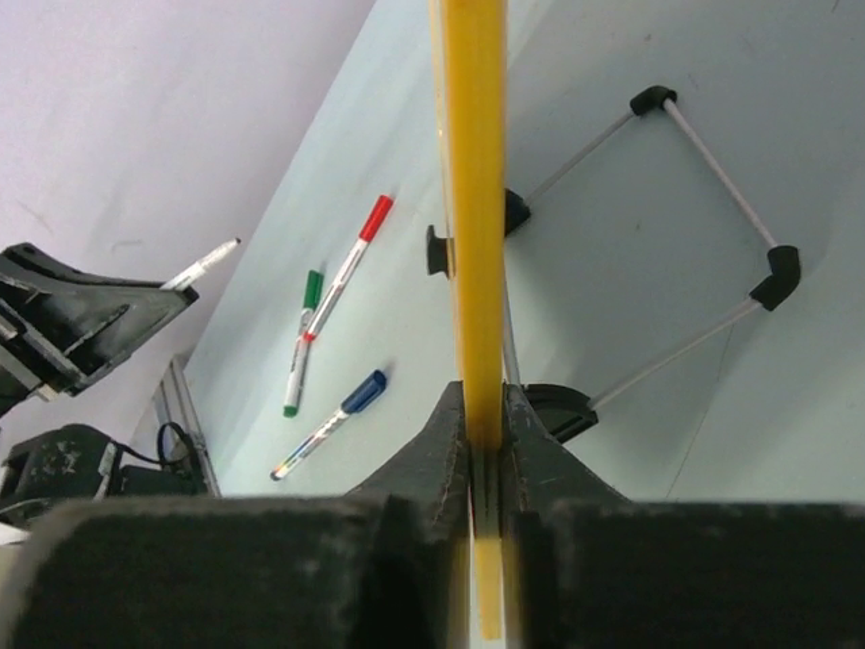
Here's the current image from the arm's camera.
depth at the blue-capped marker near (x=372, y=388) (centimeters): 39.9
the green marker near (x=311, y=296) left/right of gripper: left
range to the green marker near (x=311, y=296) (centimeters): 52.9
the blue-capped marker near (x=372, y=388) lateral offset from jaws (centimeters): left 8.0
